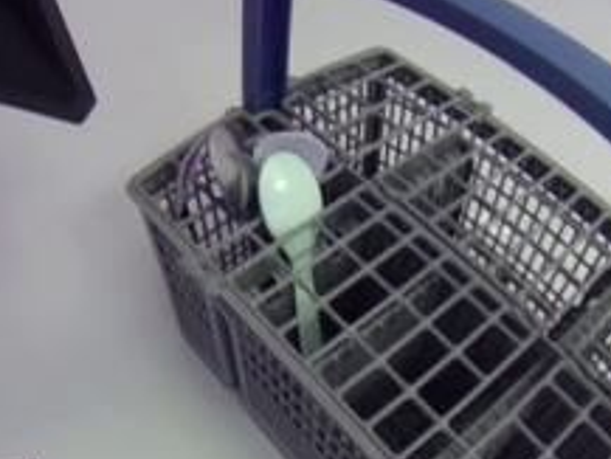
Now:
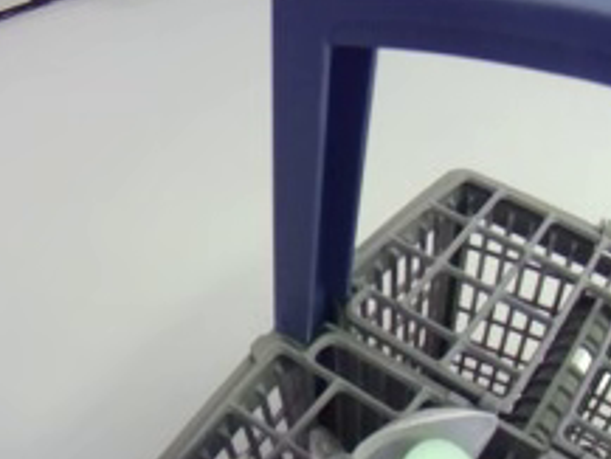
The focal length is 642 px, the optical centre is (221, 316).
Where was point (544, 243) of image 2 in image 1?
[418, 94]
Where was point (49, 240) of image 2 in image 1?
[122, 71]
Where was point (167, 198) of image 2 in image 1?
[216, 55]
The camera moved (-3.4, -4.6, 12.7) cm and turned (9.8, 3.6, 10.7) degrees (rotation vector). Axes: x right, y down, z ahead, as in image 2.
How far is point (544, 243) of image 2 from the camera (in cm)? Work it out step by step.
In image 1: (418, 94)
Lens distortion: too large to triangulate
Depth: about 16.5 cm
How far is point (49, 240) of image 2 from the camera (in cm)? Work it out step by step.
In image 1: (122, 71)
Lens distortion: too large to triangulate
Depth: about 38.2 cm
